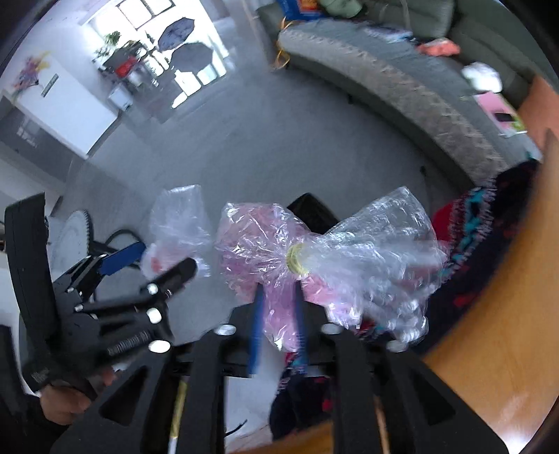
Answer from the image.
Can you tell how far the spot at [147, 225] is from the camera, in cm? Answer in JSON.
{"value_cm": 116.0}
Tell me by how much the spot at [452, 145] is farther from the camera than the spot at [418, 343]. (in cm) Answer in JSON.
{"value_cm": 27.1}
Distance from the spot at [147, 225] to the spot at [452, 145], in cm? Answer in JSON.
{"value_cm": 157.9}
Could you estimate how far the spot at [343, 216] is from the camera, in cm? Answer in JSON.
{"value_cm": 87.2}
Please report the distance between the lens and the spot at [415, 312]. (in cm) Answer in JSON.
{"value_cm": 12.6}
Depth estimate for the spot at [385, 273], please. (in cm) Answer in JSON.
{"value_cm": 13.2}
